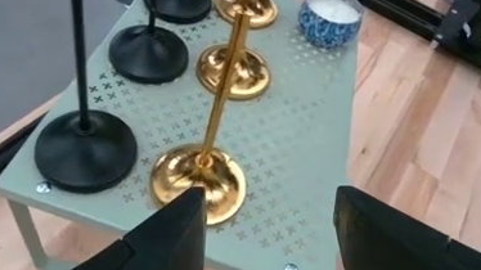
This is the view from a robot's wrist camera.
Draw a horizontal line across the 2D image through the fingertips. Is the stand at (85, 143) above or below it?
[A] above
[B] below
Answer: A
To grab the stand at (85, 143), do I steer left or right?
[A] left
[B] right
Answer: A
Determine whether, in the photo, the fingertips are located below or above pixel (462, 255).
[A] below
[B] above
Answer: B
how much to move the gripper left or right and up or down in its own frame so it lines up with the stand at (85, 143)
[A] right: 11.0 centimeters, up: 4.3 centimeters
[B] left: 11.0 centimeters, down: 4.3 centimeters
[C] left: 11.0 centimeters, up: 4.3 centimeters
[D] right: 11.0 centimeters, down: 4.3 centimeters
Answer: B
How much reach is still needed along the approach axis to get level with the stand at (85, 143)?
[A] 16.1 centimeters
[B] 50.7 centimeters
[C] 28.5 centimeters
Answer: A
